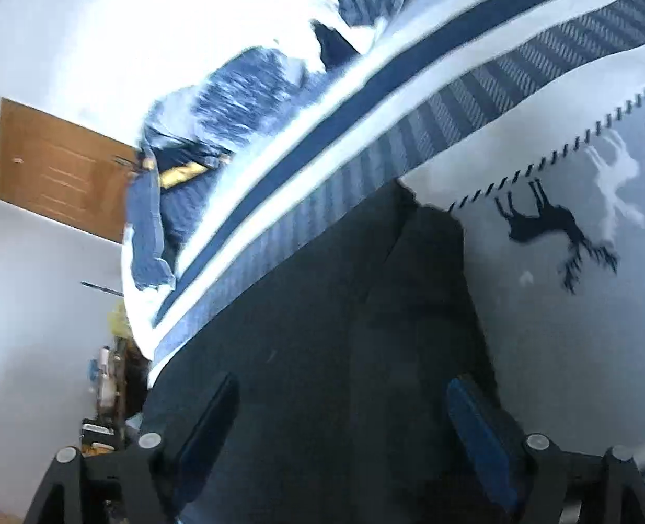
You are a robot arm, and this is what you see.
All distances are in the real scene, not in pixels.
Input: How far is point column 267, row 115 away from point column 421, row 152?
Output: about 55.6 centimetres
Input: What distance is the blanket near column 594, row 337 from the camera at?
Output: about 14.9 centimetres
Input: Which object has the greater depth, point column 218, row 216 or point column 522, row 314?
Output: point column 218, row 216
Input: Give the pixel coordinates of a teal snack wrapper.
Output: not visible
